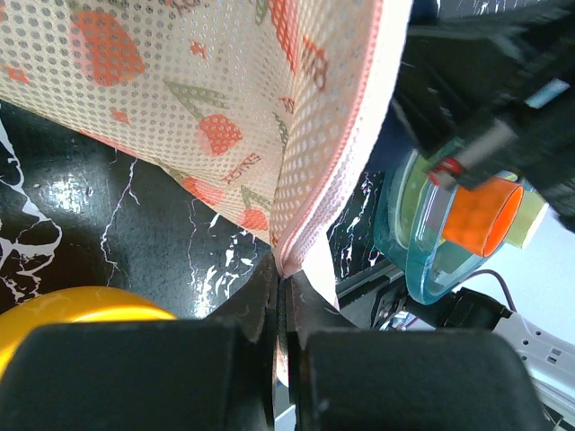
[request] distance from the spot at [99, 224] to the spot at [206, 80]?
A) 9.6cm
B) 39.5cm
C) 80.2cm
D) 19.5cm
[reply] A
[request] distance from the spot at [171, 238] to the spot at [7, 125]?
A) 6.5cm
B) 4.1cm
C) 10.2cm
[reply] C
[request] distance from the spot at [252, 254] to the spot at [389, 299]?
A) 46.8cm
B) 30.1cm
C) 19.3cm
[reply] B
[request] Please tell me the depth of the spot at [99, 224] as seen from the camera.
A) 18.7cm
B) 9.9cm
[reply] A
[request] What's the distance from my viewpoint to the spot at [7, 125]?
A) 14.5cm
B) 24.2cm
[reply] A
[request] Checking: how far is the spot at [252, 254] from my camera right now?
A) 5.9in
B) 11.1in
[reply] B
